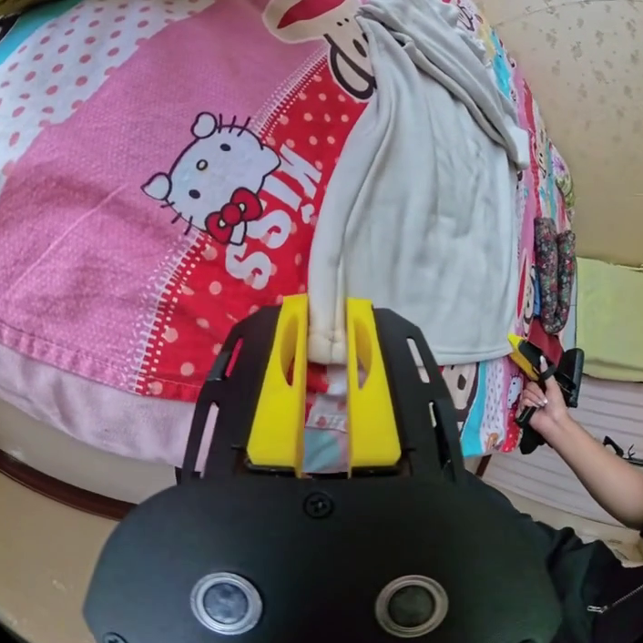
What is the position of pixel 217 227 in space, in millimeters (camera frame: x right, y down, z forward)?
(-60, -53, 135)

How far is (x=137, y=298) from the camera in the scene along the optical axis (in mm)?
111

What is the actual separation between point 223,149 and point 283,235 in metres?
0.069

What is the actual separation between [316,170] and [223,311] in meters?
0.125

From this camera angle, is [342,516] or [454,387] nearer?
[342,516]

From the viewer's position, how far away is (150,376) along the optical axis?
11.9 centimetres

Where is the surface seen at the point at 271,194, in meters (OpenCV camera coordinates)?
(-0.033, -0.082, 0.152)

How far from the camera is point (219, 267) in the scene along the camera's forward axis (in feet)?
0.443

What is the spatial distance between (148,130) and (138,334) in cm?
11.8

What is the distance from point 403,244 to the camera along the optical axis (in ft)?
0.733

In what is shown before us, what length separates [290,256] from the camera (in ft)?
0.530

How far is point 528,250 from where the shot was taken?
0.525m

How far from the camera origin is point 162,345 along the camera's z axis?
12.1cm

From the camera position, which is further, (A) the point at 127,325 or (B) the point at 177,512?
(A) the point at 127,325

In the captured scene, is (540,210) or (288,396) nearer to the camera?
(288,396)

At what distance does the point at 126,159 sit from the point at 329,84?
181mm

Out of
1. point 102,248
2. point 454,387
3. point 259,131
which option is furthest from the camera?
point 454,387

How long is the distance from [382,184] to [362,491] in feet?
0.744

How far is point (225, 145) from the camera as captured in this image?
0.133 m

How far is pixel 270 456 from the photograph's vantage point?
0.064m

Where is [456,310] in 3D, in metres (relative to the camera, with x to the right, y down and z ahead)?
(0.161, -0.012, 0.280)

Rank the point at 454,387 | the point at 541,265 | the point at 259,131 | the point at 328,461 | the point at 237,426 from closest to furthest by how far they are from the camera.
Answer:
the point at 237,426
the point at 259,131
the point at 328,461
the point at 454,387
the point at 541,265

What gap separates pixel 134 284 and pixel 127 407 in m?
0.070
